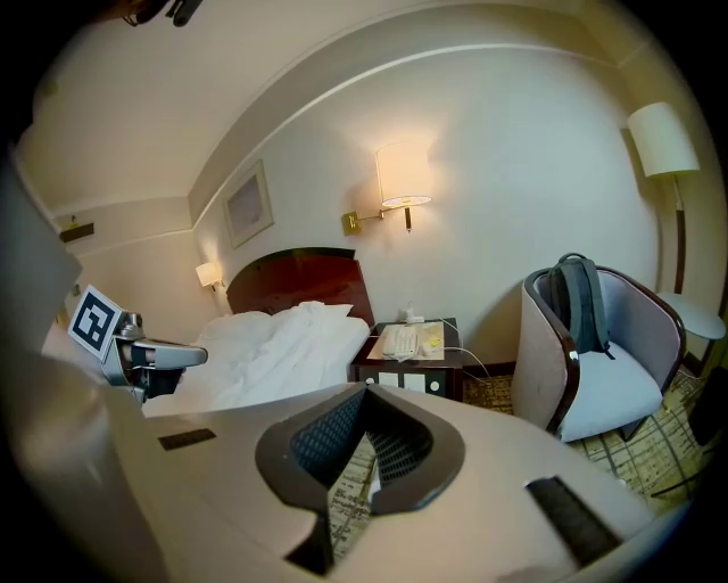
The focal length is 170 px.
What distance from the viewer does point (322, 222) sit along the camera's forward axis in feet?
3.658

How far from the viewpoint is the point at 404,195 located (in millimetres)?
668

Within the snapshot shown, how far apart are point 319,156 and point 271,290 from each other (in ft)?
3.954

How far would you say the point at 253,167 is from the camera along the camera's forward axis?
1186 millimetres

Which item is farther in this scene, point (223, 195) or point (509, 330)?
point (223, 195)

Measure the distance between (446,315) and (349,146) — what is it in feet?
4.015

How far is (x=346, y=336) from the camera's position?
0.963 metres

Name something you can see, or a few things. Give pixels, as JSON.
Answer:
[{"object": "backpack", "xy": [581, 302]}]

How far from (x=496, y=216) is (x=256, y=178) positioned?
1838 millimetres

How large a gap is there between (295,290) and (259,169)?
114.2 centimetres

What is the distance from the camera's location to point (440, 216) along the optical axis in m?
0.841

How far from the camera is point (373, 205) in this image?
95.3 centimetres

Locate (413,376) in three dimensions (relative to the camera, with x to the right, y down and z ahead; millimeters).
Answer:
(206, 332, 674)

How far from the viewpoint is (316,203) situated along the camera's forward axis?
108.1 cm

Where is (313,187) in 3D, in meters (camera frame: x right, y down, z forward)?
(-0.355, -0.765, 1.051)

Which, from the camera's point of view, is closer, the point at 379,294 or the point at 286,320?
the point at 286,320

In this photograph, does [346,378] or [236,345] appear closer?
[346,378]

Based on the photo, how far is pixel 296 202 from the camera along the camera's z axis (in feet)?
3.727
